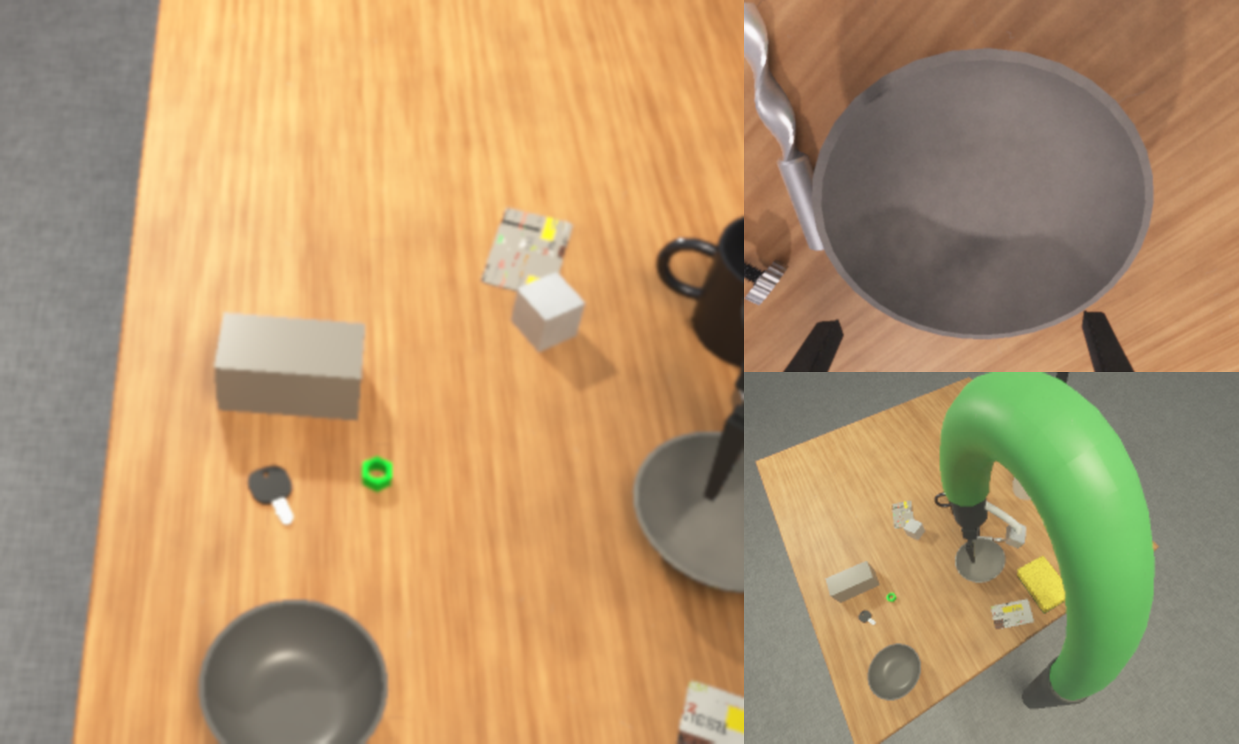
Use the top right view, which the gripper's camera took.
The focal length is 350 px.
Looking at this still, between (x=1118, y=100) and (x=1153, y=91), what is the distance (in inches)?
0.53

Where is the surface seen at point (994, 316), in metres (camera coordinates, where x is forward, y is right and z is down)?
(0.156, 0.001, 0.059)

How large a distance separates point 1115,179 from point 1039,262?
0.053 metres

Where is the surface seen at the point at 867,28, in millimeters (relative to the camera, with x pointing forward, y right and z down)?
(120, -41, -53)

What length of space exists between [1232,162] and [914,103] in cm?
13.3

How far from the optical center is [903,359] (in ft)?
0.655

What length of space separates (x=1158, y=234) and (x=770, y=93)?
16.9cm

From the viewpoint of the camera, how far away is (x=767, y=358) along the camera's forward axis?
0.641ft

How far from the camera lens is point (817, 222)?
12.2 centimetres

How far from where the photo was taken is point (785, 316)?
181 mm

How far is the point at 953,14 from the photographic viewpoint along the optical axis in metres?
0.119

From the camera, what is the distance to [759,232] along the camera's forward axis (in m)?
0.157

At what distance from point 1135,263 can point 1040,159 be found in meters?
0.079

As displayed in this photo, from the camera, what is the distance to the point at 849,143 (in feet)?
0.379

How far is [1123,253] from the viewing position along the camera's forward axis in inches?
5.34

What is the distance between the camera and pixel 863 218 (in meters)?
0.137

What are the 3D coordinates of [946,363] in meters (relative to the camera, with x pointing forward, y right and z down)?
(0.203, -0.026, 0.104)

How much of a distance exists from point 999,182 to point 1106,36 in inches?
2.60
